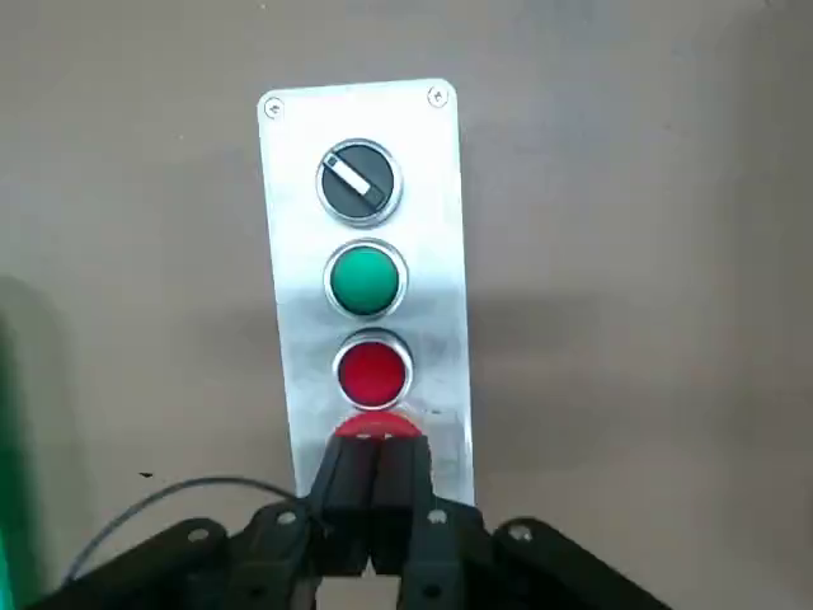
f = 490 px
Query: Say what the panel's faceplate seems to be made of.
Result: The faceplate seems to be made of metal.
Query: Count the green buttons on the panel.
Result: There is one green button on the panel.
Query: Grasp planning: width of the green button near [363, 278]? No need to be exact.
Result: ~24 millimeters
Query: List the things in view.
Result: In view are a silver control panel with a black rotary switch, a green button and red buttons, along with a black gripper, a dark cable and a brownish surface.
